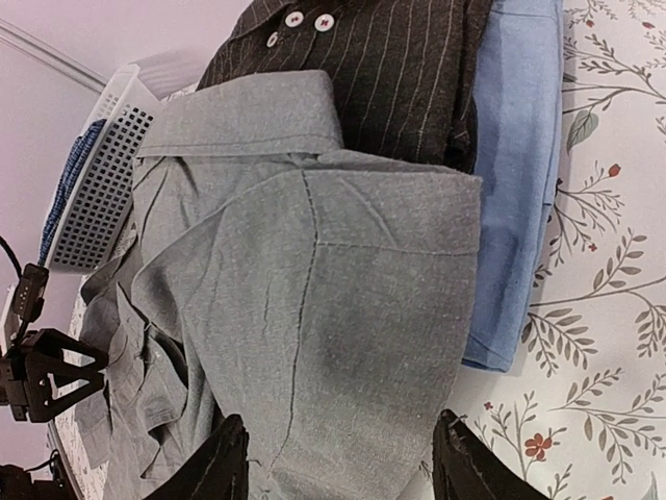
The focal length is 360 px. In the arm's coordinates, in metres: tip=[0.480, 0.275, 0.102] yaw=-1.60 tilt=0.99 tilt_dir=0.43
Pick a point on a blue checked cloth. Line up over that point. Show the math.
Blue checked cloth: at (84, 143)
Spot straight below the gripper: (390, 419)
Gap right in the picture ≈ -0.350 m
Gap up in the picture ≈ 0.278 m
Picture right, in the arm's axes = (cos(yaw), sin(yaw)) = (cos(-1.60), sin(-1.60)) = (-0.029, -1.000)
Picture up, in the arm's axes = (-sin(yaw), cos(yaw)) = (1.000, -0.029)
Move = gap right × picture right + gap up × picture up = -0.350 × (-0.029, -1.000) + 0.278 × (1.000, -0.029) = (0.288, 0.342) m
Target = tip + move = (0.480, 0.275) + (0.288, 0.342) = (0.768, 0.617) m
Length of the move = √(0.288² + 0.342²) = 0.447 m
Already lined up (within 0.02 m)? 0.447 ≥ 0.02, so no
